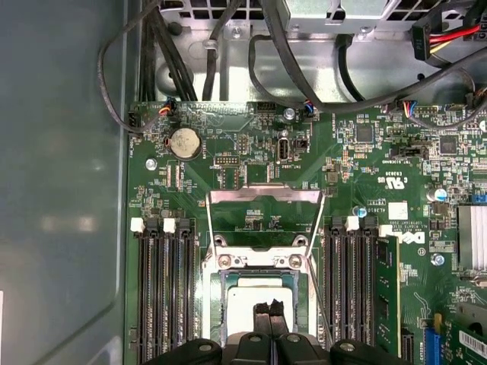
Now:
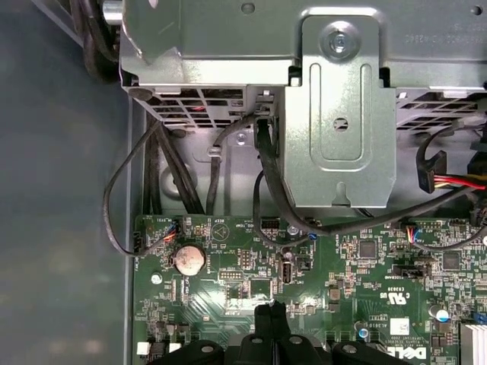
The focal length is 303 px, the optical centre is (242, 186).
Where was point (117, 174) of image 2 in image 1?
[113, 39]
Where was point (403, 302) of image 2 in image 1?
[401, 186]
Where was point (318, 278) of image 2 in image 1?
[315, 162]
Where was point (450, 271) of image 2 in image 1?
[447, 156]
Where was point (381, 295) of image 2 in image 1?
[379, 179]
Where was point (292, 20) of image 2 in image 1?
out of view
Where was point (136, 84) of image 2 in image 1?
out of view
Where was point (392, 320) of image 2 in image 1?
[390, 205]
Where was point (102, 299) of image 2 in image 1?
[95, 160]
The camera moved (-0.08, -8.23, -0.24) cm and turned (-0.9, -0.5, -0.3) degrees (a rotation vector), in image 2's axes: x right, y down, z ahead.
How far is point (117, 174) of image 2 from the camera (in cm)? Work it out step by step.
Same point in image 1: (113, 39)
Lens distortion: small
Corrected for the turn = (113, 39) rotated by (0.9, 0.5, 0.3) degrees = (116, 33)
Disparity in y = 33 - 174 = -141 px
Pixels from centre = 33 - 186 = -153 px
Depth = (focal length × move down - pixels from centre × move ahead) / disparity = (303 × (-8.23) - (-153) × (-0.24)) / (-141) = (-2493.69 - 36.72) / (-141) = -2530.41 / (-141) = 17.9 cm
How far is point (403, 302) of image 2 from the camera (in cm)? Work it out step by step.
Same point in image 1: (401, 186)
Lens distortion: small
Corrected for the turn = (401, 186) rotated by (0.9, 0.5, 0.3) degrees = (404, 182)
Disparity in y = 182 - 302 = -120 px
Pixels from centre = 182 - 186 = -4 px
Depth = (focal length × move down - pixels from centre × move ahead) / disparity = (303 × (-8.23) - (-4) × (-0.24)) / (-120) = (-2493.69 - 0.96) / (-120) = -2494.65 / (-120) = 20.8 cm
